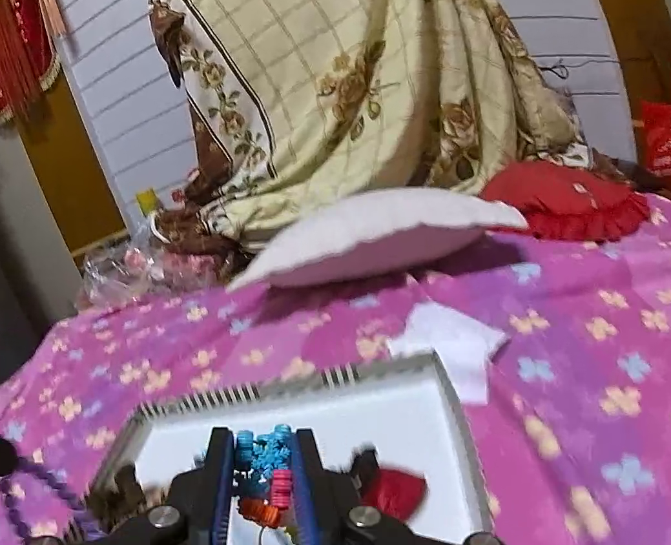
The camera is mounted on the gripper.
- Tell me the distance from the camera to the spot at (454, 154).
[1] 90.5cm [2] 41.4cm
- 1
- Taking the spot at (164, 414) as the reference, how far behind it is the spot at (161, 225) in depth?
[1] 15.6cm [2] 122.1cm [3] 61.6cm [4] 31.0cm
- 3
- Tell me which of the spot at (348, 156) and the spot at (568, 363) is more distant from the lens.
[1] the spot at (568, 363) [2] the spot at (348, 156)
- 2
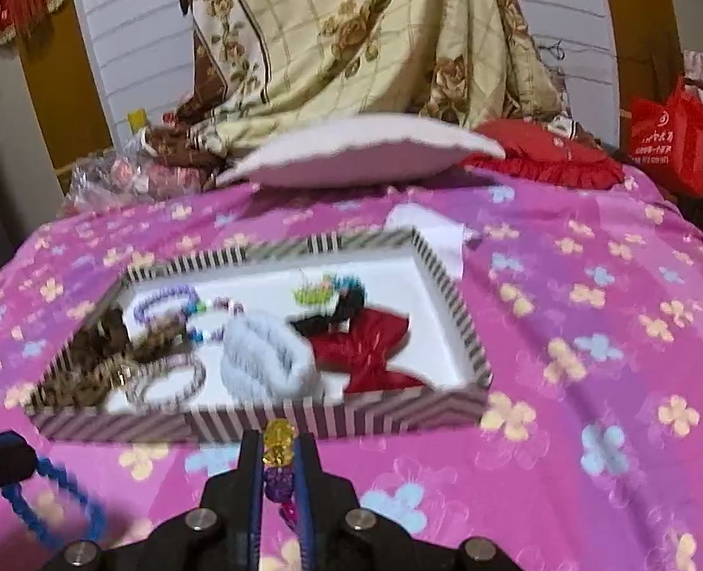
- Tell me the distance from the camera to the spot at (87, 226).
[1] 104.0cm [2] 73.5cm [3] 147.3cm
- 2
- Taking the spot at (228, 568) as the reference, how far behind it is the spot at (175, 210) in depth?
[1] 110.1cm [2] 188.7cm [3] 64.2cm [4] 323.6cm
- 3
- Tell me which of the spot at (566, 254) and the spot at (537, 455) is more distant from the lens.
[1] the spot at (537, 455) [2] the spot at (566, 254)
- 2
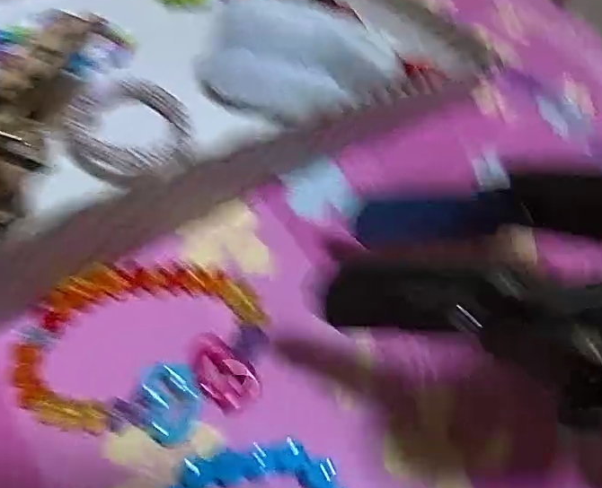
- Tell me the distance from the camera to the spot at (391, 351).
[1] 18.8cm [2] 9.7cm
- 1
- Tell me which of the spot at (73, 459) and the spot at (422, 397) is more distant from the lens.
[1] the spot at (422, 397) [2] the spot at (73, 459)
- 1
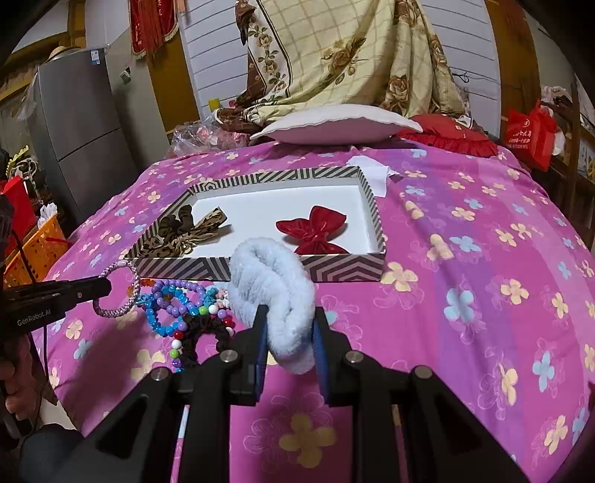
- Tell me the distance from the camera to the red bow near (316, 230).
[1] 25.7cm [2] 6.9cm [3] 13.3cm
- 1
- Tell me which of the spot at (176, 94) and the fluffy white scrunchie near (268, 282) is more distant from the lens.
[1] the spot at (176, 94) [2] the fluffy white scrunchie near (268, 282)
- 1
